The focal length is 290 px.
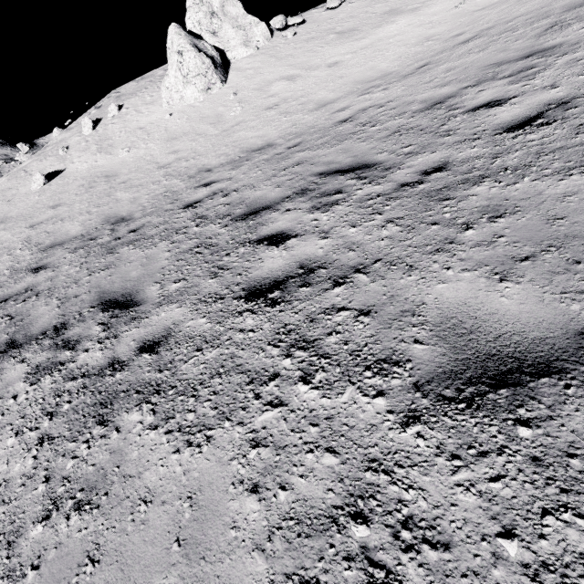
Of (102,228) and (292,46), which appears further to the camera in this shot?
(292,46)

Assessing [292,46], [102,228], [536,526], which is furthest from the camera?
[292,46]

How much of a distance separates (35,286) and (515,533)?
294 inches

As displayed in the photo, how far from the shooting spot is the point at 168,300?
375 centimetres

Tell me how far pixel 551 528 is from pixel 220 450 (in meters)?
1.77

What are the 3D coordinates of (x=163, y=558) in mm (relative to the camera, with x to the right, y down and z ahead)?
(-720, 1499, 1640)

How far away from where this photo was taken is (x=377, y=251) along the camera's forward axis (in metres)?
3.05

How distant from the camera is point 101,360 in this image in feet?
10.7

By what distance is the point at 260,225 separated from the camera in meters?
4.47

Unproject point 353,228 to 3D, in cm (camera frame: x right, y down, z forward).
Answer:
(75, -77, 354)

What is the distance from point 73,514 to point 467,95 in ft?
25.0

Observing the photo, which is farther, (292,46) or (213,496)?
(292,46)

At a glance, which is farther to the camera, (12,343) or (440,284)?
(12,343)

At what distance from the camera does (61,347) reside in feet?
12.3

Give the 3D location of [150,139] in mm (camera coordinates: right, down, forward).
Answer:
(-5463, -5885, 11242)

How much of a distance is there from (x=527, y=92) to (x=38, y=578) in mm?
7530

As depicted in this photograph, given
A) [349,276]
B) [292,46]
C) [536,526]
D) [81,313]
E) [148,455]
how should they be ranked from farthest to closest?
[292,46] > [81,313] > [349,276] > [148,455] > [536,526]

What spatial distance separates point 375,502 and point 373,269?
1.90 m

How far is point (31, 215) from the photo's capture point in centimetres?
926

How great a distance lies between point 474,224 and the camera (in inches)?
109

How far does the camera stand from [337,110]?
7.94m

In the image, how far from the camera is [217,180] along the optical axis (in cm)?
711

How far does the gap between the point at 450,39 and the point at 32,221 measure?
44.0 ft
